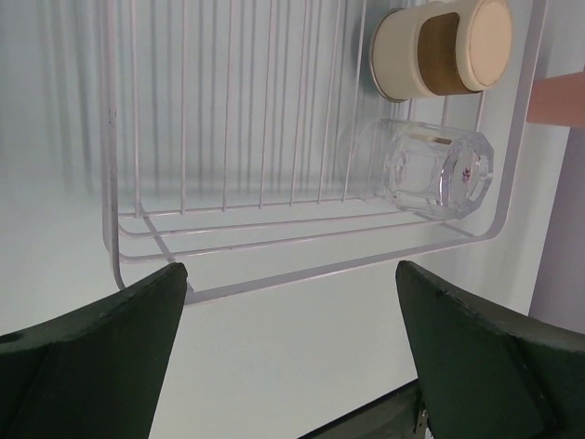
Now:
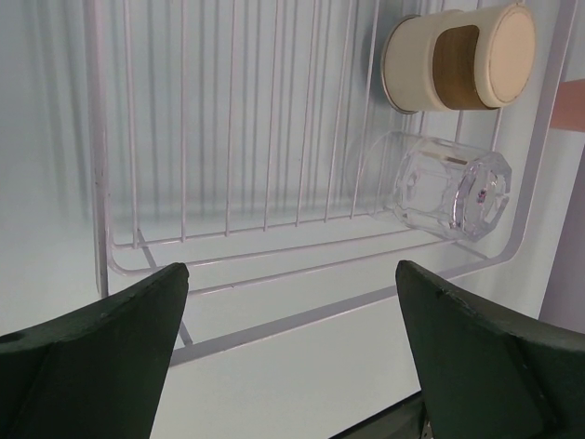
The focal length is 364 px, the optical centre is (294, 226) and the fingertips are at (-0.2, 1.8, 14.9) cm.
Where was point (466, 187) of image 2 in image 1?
[450, 165]
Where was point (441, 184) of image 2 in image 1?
[428, 165]
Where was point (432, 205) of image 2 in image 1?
[420, 185]
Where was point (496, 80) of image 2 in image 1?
[476, 65]
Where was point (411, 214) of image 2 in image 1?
[400, 195]
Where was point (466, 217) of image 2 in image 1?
[451, 195]
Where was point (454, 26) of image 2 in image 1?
[436, 15]
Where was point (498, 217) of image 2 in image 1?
[483, 196]
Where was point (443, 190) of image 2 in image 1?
[431, 170]
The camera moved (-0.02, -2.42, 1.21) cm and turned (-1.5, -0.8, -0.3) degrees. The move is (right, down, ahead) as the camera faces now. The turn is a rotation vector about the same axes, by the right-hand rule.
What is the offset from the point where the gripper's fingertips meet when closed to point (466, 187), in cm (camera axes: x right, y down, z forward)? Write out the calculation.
Match in image 1: (450, 165)
Lens distortion: small
With the camera's turn undone = (450, 165) rotated by (1.5, 0.8, 0.3) degrees = (457, 156)
Disparity in y = 156 − 187 = -31 px
Pixels from centre = 156 − 226 = -70 px
Depth = (focal length × move down − pixels from centre × move ahead) ÷ disparity = (364 × (-2.42) − (-70) × 1.21) ÷ (-31) = (-880.88 − (-84.7)) ÷ (-31) = -796.18 ÷ (-31) = 25.7 cm
Right of the camera = (x − centre x) × depth ÷ focal length = (466 − 294) × 25.7 ÷ 364 = 12.1 cm
Down from the camera = (y − centre y) × depth ÷ focal length = (187 − 226) × 25.7 ÷ 364 = -2.8 cm
From the fingertips = (right, down, depth) − fingertips = (12.1, -2.8, 25.7) − (-0.2, 1.8, 14.9) = (12.3, -4.6, 10.8) cm
Would the fingertips close on that exact spot? no
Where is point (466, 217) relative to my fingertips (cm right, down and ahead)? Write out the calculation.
Match in image 1: (451, 195)
Lens distortion: small
With the camera's turn undone = (451, 195) rotated by (1.5, 0.8, 0.3) degrees = (458, 186)
Disparity in y = 186 − 217 = -31 px
Pixels from centre = 186 − 226 = -40 px
Depth = (focal length × move down − pixels from centre × move ahead) ÷ disparity = (364 × (-2.42) − (-40) × 1.21) ÷ (-31) = (-880.88 − (-48.4)) ÷ (-31) = -832.48 ÷ (-31) = 26.9 cm
Right of the camera = (x − centre x) × depth ÷ focal length = (466 − 294) × 26.9 ÷ 364 = 12.7 cm
Down from the camera = (y − centre y) × depth ÷ focal length = (217 − 226) × 26.9 ÷ 364 = -0.7 cm
From the fingertips = (right, down, depth) − fingertips = (12.7, -0.7, 26.9) − (-0.2, 1.8, 14.9) = (12.9, -2.5, 12.0) cm
Would the fingertips close on that exact spot? no
